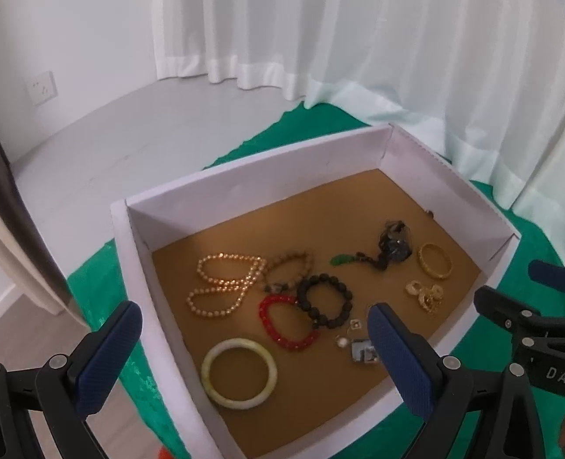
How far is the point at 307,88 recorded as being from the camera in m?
0.693

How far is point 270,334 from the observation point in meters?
0.289

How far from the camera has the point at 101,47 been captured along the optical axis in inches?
21.88

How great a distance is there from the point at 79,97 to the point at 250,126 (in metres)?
0.591

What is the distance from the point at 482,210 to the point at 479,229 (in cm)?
3.3

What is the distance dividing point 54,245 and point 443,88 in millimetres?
873

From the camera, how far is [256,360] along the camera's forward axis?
0.269 m

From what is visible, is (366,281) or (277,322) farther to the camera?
(366,281)

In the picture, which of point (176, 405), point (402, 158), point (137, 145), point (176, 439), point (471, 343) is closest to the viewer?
point (176, 405)

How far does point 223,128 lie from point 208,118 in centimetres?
7.6

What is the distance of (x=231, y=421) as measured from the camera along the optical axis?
0.222 m

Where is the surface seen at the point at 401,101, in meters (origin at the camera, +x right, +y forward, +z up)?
(0.297, 0.556, 0.307)

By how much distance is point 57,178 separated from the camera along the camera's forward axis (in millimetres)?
462

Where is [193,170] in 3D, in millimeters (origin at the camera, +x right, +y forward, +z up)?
(-170, 491, 115)

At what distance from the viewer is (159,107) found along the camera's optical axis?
67.5 centimetres

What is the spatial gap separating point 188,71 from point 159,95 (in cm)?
16.3

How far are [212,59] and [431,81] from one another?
645 millimetres

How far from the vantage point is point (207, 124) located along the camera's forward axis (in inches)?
23.92

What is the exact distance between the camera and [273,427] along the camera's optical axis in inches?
8.76

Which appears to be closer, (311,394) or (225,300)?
(311,394)

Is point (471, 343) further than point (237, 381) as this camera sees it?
Yes

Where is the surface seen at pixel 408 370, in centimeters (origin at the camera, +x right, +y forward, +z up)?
(4.3, 7.3, -4.6)

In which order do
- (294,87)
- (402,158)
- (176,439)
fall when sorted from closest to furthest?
1. (176,439)
2. (402,158)
3. (294,87)
